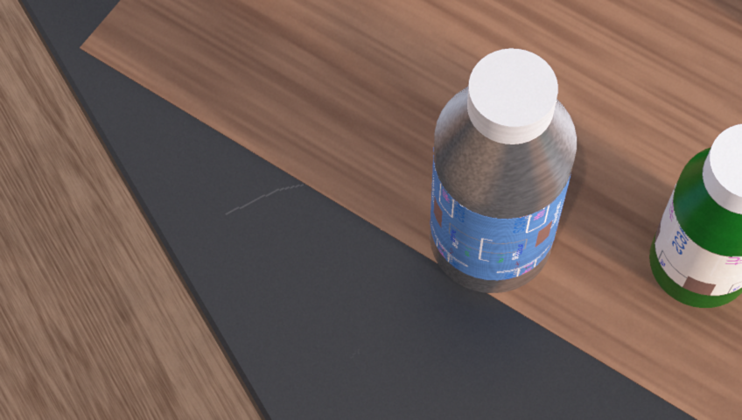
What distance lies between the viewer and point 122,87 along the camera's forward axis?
61.7cm

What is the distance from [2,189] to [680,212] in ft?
3.545

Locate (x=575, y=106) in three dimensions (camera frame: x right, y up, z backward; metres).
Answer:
(0.090, 0.045, -0.608)

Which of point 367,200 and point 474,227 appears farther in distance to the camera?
point 367,200

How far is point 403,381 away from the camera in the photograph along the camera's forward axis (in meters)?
0.559

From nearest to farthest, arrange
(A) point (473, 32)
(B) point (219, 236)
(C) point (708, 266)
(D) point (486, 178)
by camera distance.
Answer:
1. (D) point (486, 178)
2. (C) point (708, 266)
3. (B) point (219, 236)
4. (A) point (473, 32)

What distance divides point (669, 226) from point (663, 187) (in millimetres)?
59

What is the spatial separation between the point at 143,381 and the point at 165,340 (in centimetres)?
4.6

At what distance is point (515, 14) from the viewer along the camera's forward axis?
2.060ft

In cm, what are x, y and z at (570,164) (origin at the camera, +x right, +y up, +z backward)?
(7.2, 1.6, -49.7)

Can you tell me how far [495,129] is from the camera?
0.466m

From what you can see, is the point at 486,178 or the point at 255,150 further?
the point at 255,150

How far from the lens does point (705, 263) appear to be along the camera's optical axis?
0.529 metres

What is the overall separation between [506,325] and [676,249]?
77 mm

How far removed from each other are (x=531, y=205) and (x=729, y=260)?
8.3cm

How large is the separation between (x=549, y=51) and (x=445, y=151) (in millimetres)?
144

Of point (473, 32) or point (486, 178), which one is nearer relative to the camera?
point (486, 178)

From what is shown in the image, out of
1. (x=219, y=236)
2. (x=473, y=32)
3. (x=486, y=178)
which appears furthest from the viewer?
(x=473, y=32)

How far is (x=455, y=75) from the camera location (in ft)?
2.020

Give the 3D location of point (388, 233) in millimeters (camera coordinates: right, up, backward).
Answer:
(7, -10, -585)

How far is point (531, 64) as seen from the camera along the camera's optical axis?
47.1 cm

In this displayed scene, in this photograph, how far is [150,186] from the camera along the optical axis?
59.7 cm

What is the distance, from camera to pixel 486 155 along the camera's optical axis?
481mm
